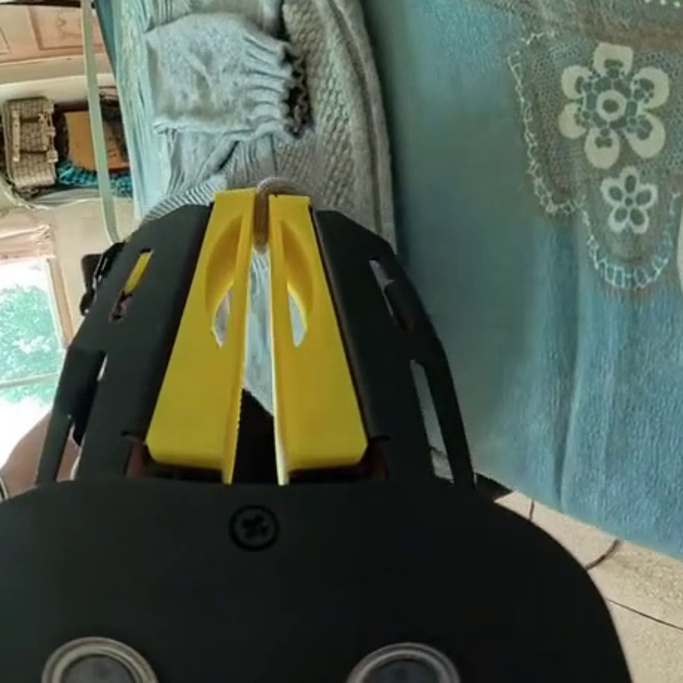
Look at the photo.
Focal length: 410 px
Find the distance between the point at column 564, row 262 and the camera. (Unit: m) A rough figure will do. 0.13 meters
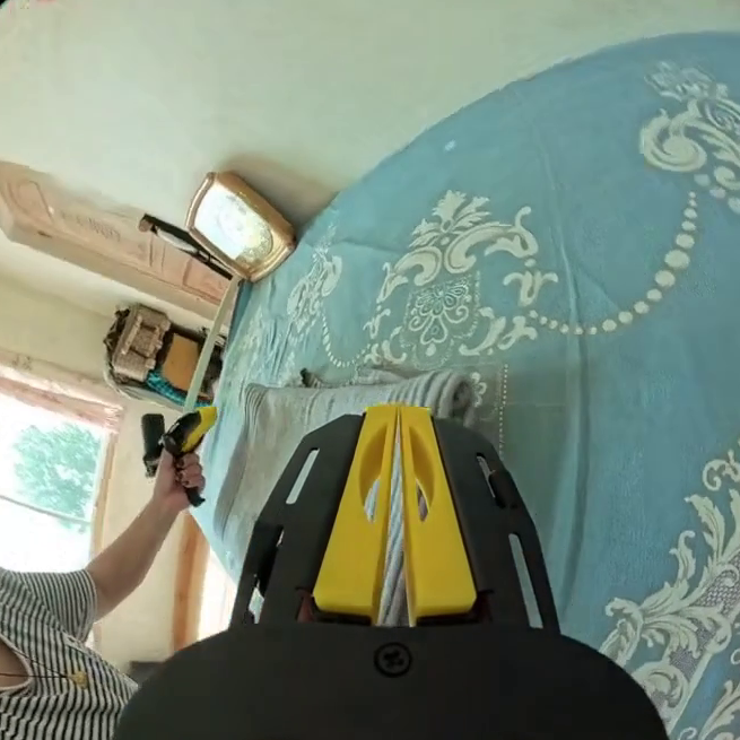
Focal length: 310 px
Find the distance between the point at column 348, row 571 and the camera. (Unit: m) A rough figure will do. 0.06 meters
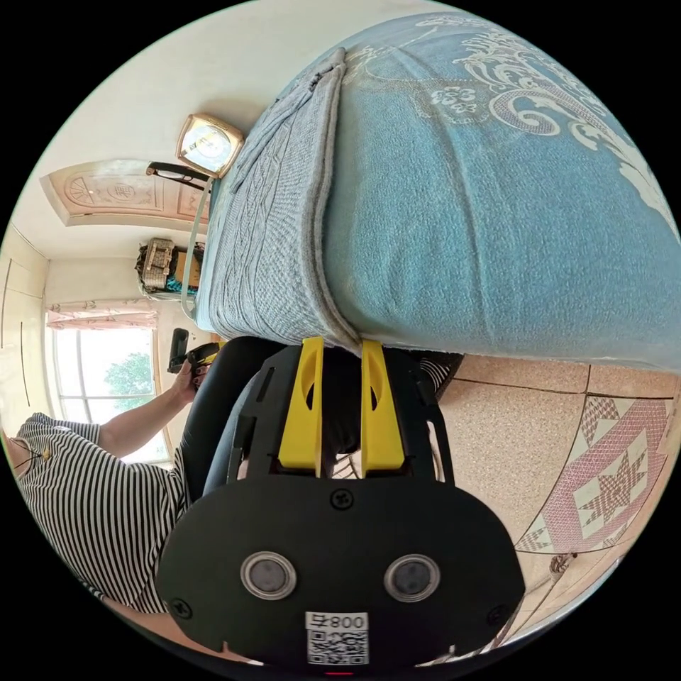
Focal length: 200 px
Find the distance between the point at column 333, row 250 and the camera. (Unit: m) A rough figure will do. 0.13 meters
